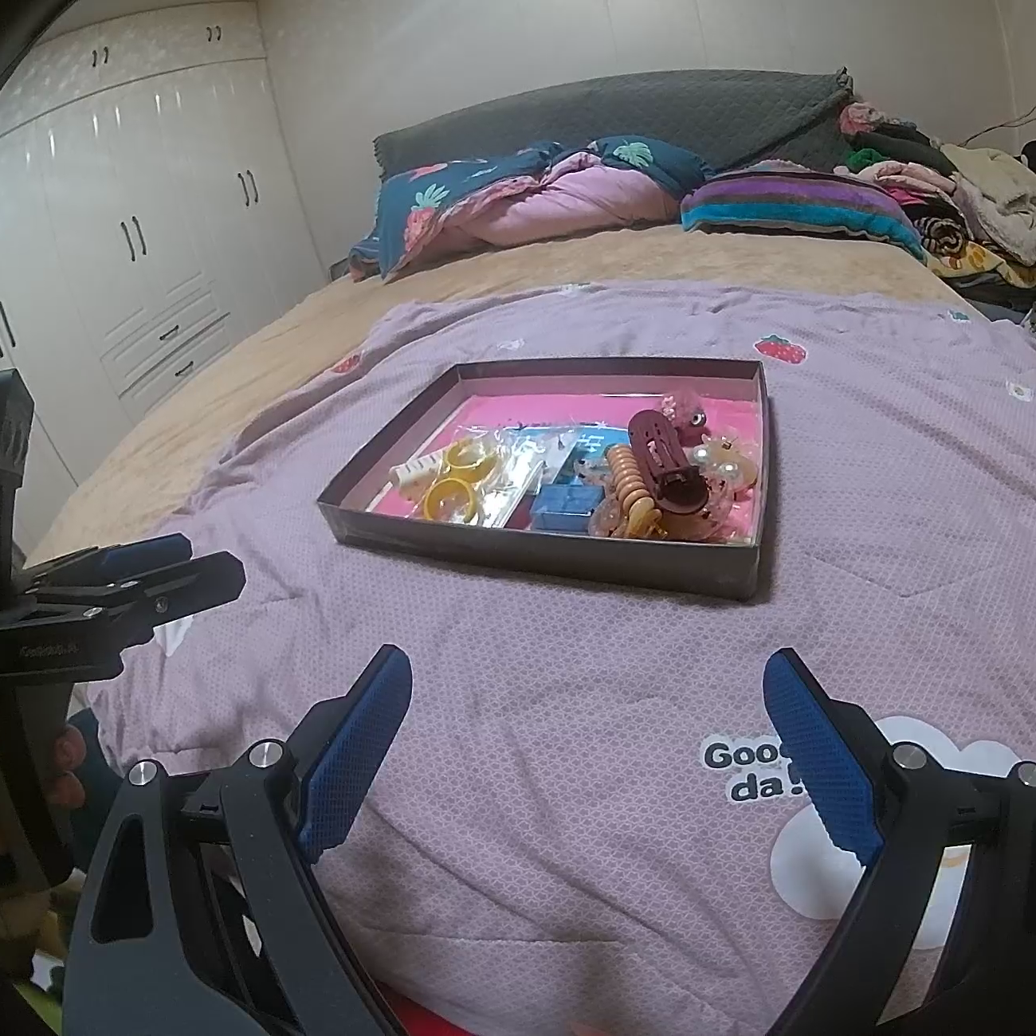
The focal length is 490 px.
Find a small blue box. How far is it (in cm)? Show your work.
Pixel: (562, 508)
Edge pixels: (532, 506), (594, 509)
Size in the image = sqrt((594 - 532)**2 + (509 - 506)**2) = 62 px
True size ~ 3.8 cm
Depth = focal length * true size / size in the image = 490 * 3.8 / 62 = 30.0 cm
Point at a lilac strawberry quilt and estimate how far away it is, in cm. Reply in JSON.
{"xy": [584, 832], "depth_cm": 17.7}
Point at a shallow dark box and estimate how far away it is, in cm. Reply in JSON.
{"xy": [721, 570], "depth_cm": 24.2}
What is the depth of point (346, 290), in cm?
133.1
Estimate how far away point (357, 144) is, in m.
1.795
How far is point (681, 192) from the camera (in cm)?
110.9
